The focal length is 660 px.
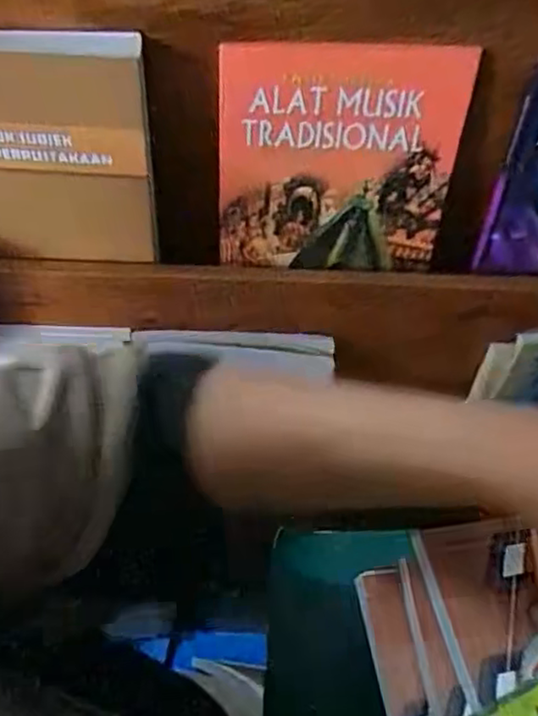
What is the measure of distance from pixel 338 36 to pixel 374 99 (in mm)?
58

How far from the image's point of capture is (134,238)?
2.068 feet

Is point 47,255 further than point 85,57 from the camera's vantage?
Yes

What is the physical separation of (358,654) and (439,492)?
14.6 centimetres

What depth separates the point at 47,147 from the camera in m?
0.569

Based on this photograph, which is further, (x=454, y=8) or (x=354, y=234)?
(x=354, y=234)

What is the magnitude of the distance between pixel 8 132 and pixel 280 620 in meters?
0.458

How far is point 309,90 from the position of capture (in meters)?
0.570

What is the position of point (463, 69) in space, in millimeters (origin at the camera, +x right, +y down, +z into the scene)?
(156, -233, 561)

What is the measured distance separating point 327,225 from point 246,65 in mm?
164

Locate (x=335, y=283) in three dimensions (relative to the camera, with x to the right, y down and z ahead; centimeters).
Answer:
(6.4, -7.2, 66.0)

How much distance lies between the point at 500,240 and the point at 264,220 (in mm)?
231

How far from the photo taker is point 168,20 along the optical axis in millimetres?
544

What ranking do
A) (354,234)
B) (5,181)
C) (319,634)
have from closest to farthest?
(319,634) → (5,181) → (354,234)

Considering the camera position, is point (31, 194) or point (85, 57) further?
point (31, 194)

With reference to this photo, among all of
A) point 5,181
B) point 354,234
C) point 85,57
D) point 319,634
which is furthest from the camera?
point 354,234

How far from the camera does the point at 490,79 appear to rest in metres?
0.566

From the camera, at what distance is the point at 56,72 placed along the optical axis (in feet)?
1.726

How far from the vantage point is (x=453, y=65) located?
55.7 centimetres

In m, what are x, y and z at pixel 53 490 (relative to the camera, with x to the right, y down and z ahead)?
(-0.078, 0.048, 0.233)

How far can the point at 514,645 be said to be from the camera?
0.763 ft

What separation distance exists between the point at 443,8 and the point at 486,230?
0.683 ft

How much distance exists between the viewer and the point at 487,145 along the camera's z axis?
1.980 ft
